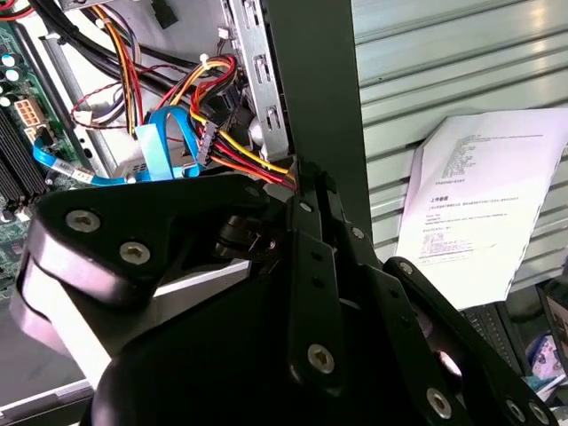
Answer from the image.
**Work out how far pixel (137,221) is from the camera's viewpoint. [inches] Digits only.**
3.1

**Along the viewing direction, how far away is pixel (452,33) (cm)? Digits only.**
33.8

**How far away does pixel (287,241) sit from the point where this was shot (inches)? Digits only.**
3.9

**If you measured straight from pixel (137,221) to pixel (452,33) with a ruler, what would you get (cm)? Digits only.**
37.0

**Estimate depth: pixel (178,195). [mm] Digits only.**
95

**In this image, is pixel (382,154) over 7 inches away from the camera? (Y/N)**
Y.

